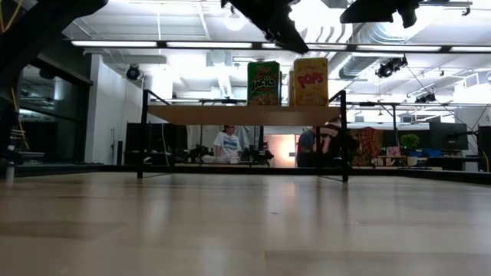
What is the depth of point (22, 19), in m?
0.397
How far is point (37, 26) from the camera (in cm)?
40.3
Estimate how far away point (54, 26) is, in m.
0.421
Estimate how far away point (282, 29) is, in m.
0.502
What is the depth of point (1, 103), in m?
0.409
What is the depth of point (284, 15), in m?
0.464
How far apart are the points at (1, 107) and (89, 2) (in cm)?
23.1
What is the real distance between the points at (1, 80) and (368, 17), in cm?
58.8
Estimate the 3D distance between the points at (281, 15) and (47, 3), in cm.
39.6
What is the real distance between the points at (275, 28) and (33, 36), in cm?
40.5
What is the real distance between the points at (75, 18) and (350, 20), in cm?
48.2
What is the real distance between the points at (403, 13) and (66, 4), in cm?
57.3
